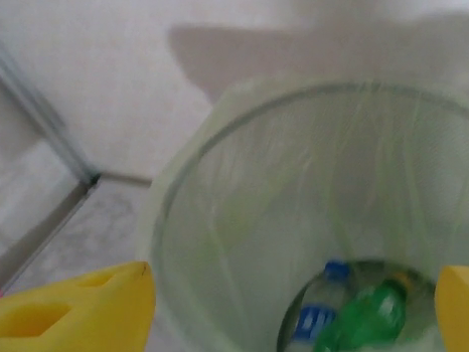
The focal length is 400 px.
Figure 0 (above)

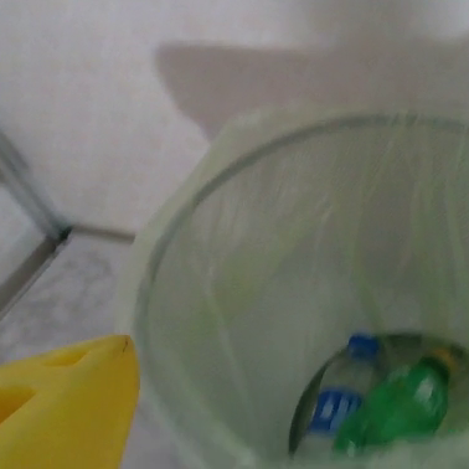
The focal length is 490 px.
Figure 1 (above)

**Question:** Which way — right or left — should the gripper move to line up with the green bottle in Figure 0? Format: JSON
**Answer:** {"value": "right"}

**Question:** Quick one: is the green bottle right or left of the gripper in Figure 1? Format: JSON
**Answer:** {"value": "right"}

